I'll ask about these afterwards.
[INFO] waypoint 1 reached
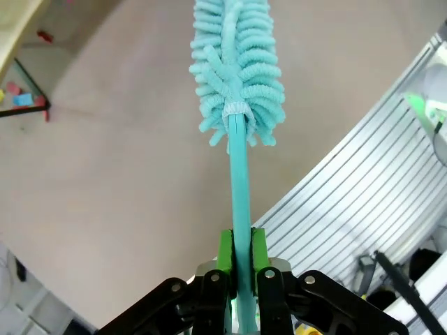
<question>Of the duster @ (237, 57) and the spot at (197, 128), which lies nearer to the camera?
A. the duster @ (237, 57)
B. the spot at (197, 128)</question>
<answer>A</answer>
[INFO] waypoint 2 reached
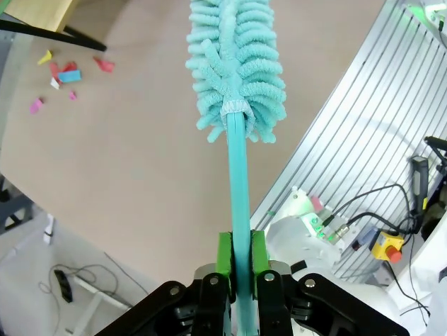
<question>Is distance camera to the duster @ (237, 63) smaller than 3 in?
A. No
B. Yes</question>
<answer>A</answer>
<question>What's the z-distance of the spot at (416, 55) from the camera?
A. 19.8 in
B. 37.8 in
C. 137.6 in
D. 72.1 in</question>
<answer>A</answer>
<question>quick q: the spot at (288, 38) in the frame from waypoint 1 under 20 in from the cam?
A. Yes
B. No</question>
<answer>A</answer>
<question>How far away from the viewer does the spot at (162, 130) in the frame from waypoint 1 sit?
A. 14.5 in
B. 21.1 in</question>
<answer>A</answer>
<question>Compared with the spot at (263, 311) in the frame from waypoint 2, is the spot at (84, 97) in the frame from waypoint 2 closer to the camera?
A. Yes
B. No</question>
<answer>B</answer>
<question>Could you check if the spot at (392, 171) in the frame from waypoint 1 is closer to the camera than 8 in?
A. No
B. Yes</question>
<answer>A</answer>
